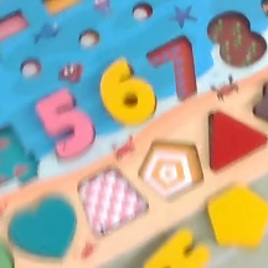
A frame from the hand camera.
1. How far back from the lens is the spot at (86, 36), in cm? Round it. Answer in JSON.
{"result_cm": 48}
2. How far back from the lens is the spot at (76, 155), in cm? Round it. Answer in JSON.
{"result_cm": 44}
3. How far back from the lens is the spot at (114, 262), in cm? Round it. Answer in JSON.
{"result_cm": 42}
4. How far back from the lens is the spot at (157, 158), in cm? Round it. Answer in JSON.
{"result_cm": 44}
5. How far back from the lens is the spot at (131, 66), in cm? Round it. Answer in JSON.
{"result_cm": 46}
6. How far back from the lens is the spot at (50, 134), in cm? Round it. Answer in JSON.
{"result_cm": 45}
